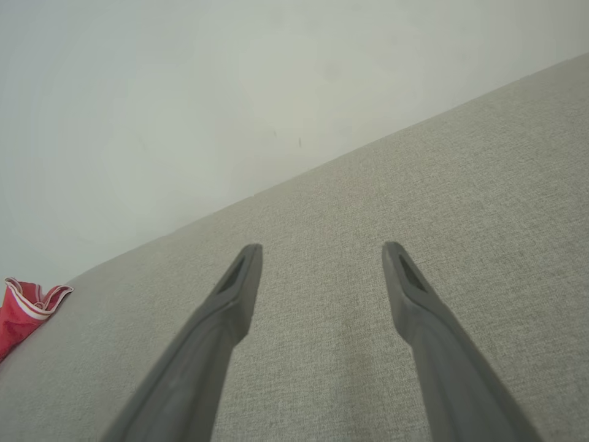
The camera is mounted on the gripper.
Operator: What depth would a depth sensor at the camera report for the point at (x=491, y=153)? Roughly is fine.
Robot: 0.24 m
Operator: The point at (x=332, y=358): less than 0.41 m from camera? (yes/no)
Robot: yes
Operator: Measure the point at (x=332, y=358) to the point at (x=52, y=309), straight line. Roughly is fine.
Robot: 0.50 m
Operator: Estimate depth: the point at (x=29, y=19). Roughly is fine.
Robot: 0.53 m
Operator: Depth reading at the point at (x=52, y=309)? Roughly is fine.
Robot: 0.48 m
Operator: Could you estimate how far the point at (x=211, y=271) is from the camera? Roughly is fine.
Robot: 0.32 m
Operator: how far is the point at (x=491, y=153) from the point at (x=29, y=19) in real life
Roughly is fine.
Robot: 0.71 m
